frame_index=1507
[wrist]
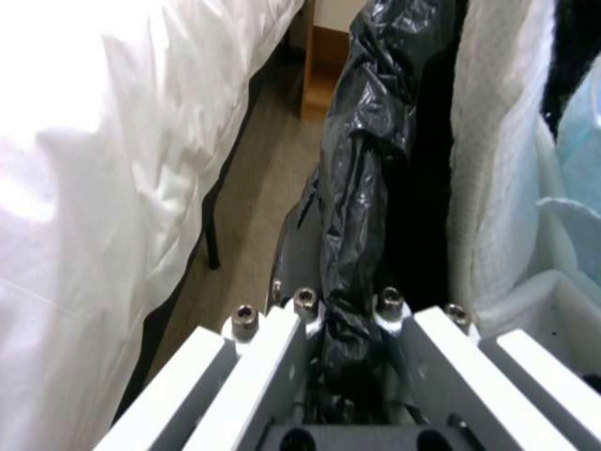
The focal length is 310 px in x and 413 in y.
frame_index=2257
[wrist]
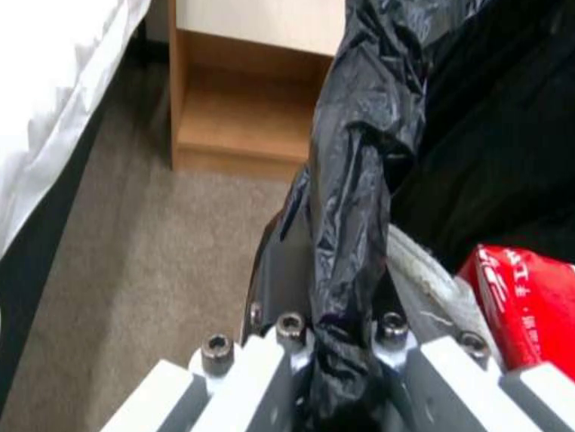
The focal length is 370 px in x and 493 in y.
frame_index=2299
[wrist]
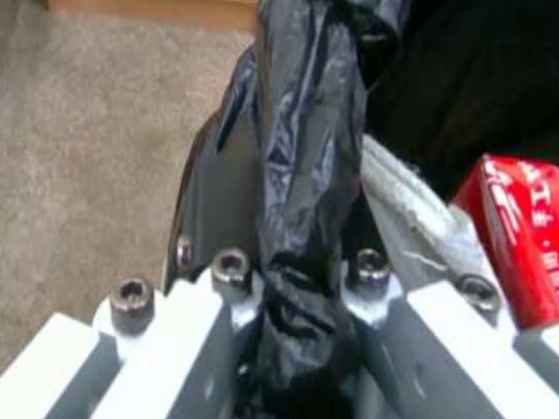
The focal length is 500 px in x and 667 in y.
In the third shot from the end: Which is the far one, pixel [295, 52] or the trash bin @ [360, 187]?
Pixel [295, 52]
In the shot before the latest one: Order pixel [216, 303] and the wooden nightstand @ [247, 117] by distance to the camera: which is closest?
Pixel [216, 303]
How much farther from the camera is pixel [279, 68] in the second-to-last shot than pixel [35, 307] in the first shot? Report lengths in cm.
93.2 centimeters
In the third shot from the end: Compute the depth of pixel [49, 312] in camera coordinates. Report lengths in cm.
17.9 centimeters
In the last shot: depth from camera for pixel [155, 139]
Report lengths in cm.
74.9 centimeters
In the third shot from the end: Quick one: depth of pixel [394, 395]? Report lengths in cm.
9.6 centimeters
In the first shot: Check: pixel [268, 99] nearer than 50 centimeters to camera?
No
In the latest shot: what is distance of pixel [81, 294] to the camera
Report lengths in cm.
60.7 centimeters
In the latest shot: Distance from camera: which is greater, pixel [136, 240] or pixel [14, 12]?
Pixel [14, 12]
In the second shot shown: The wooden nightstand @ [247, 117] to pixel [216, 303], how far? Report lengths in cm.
41.0 centimeters
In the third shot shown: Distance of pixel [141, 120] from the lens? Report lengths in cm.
75.5 centimeters
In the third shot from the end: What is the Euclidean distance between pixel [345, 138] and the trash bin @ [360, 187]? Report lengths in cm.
1.6 centimeters
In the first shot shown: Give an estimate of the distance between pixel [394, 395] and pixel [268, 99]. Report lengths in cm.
121.6 centimeters
